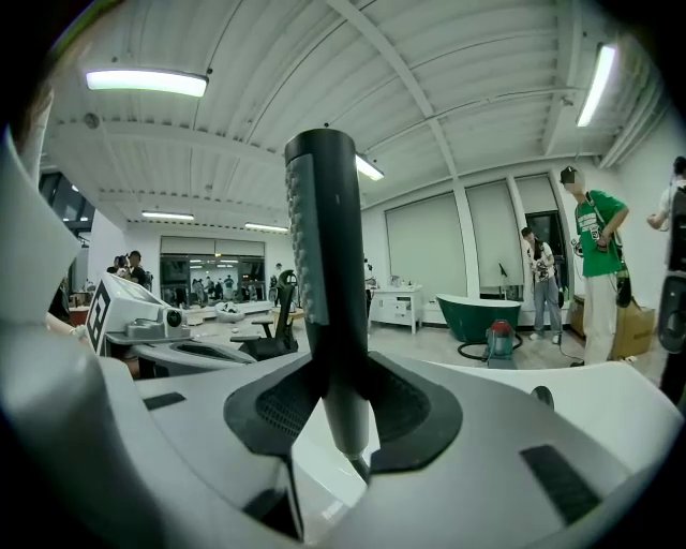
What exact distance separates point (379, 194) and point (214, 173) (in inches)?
127.69

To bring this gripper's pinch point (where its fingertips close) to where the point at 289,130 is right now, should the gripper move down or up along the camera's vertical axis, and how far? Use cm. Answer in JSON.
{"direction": "up", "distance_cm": 181.8}

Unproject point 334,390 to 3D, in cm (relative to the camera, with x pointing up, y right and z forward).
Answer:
(-6.2, -0.5, 7.4)

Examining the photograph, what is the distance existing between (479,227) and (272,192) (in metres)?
4.071

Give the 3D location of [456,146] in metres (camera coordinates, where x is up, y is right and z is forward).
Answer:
(1.924, 1.691, 1.807)

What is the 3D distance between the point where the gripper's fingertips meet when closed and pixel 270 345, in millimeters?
1554

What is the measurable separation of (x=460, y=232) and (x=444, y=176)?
1071 mm

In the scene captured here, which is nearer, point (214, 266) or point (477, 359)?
point (477, 359)

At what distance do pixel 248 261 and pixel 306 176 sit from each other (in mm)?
5995

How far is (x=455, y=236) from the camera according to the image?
2.640 meters

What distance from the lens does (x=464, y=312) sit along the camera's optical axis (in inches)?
76.27

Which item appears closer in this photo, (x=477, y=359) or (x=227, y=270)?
(x=477, y=359)

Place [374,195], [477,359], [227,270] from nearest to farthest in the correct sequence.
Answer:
[477,359], [374,195], [227,270]

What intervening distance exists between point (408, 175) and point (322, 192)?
3473 mm

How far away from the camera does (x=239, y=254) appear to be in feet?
15.882

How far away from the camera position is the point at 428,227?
297.3 centimetres

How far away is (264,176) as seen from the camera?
2426 mm

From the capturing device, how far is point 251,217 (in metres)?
4.109

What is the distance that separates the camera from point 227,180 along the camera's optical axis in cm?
229.3

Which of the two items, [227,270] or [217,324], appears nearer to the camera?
[217,324]

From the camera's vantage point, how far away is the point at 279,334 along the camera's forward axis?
1.248 m

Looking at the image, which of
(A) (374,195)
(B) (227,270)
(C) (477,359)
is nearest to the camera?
(C) (477,359)

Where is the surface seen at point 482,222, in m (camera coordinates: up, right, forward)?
(0.887, 2.451, 2.307)

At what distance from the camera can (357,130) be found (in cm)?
169.1

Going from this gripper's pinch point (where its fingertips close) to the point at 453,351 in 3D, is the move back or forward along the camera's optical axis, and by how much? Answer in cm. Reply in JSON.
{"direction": "forward", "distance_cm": 171.7}

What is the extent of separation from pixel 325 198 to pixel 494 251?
337.5cm

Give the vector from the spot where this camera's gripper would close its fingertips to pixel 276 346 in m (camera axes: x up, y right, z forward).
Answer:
(-0.630, -0.627, 1.230)
